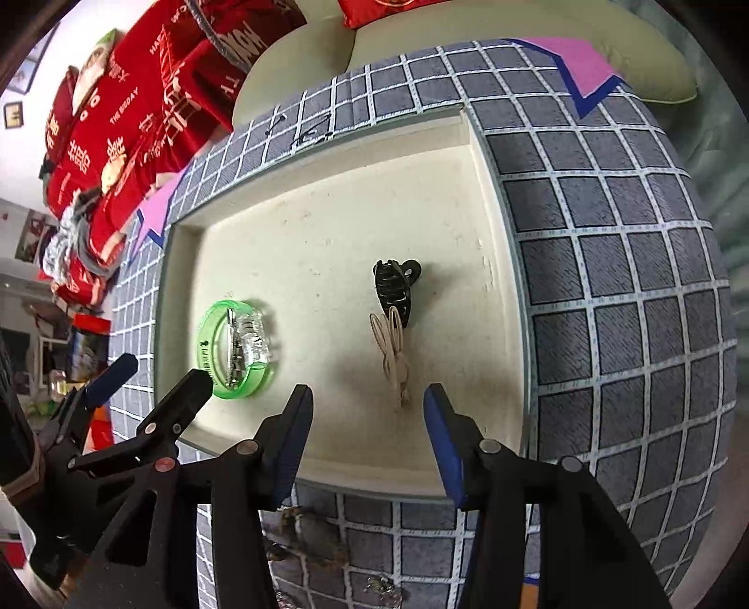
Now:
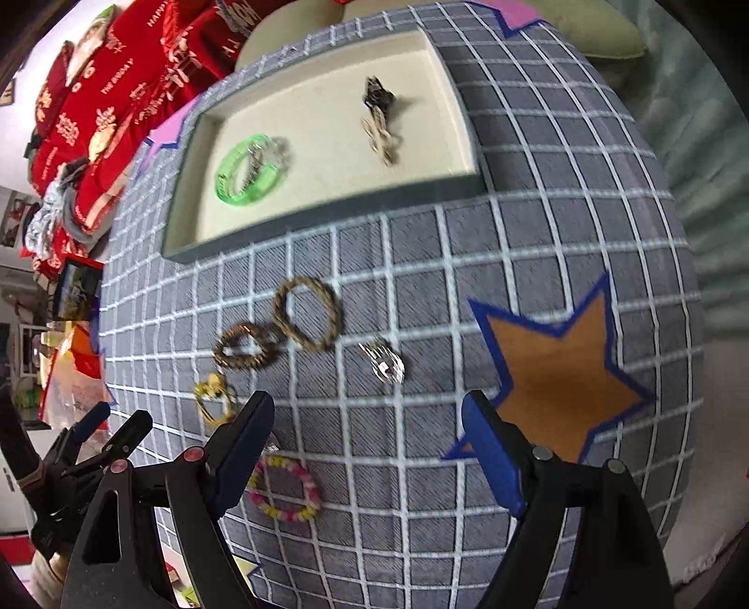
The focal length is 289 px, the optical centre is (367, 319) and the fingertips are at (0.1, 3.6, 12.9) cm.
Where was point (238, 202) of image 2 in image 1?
[226, 394]
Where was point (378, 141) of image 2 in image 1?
[392, 363]
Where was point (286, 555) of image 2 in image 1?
out of view
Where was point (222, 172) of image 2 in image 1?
[203, 335]
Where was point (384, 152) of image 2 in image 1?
[400, 390]
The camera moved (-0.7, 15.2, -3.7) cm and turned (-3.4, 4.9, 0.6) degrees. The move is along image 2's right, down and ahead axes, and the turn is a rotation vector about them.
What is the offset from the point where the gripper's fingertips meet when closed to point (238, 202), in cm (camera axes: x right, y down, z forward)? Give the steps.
Match in image 1: (226, 394)
Lens distortion: too large to triangulate
Depth by eye ≈ 22.8 cm
Right of the camera ≈ -11.7 cm
Down from the camera ≈ -10.7 cm
Offset = (right, down, depth) − fingertips = (-11.7, -10.7, 22.8) − (0.1, 3.6, 12.9) = (-11.8, -14.3, 9.9) cm
Between the fingers? no
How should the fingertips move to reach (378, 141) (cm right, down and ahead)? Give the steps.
Match in image 1: (392, 363)
Lens distortion: too large to triangulate
Depth by eye ≈ 19.2 cm
Right of the camera ≈ 0.9 cm
Down from the camera ≈ -13.7 cm
Offset = (right, down, depth) − fingertips = (0.9, -13.7, 19.2) − (0.1, 3.6, 12.9) = (0.8, -17.3, 6.3) cm
Between the fingers? no
